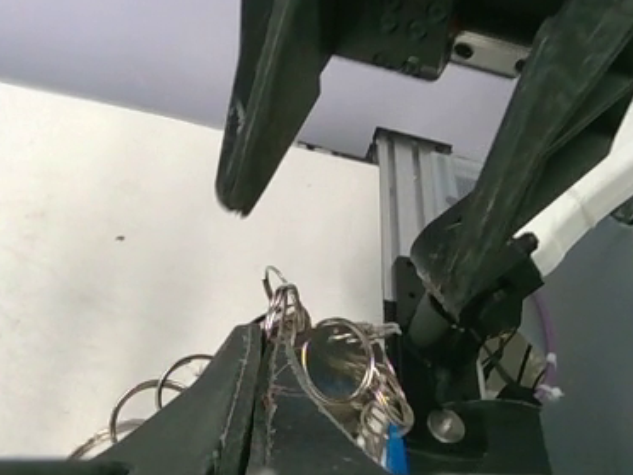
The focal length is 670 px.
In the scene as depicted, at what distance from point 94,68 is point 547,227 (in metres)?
0.535

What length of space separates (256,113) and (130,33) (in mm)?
610

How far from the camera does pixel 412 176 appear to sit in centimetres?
74.3

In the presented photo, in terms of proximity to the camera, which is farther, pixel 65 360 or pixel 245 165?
pixel 65 360

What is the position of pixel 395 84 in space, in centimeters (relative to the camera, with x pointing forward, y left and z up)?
(75.1, -8.6, 16.8)

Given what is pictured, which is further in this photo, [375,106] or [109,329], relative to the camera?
[375,106]

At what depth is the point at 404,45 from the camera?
0.590 ft

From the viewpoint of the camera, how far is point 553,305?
0.654 meters

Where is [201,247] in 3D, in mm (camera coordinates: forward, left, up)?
(596, 103, -9)

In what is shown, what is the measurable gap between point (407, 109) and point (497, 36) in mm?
607

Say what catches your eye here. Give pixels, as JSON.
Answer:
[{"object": "ring", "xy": [330, 358]}]

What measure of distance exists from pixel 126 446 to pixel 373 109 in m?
0.719

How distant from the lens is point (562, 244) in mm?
458

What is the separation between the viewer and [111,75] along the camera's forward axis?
75.3cm

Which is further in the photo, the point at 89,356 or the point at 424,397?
the point at 424,397

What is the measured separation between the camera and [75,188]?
61.1 centimetres

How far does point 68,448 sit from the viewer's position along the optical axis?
43.4cm

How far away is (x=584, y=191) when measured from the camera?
436 mm
